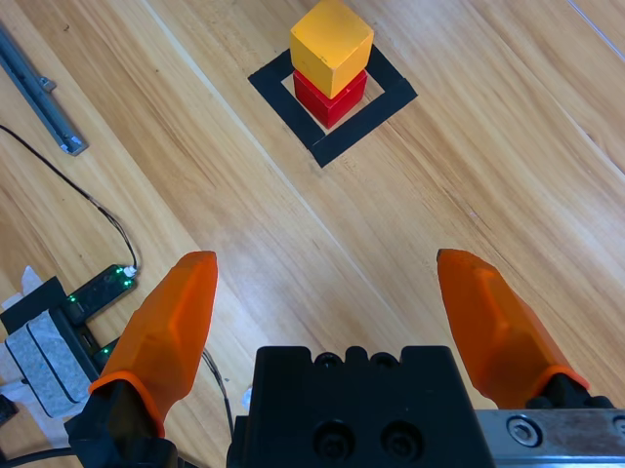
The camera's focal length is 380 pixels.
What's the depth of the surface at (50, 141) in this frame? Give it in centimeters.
32.4 centimeters.
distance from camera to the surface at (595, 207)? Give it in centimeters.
30.7 centimeters.
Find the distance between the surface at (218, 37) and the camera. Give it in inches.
13.0 inches.
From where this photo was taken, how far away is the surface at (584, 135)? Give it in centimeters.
31.2 centimeters.
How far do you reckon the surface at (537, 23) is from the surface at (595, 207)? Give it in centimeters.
16.3 centimeters.
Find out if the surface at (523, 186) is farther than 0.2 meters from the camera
Yes.
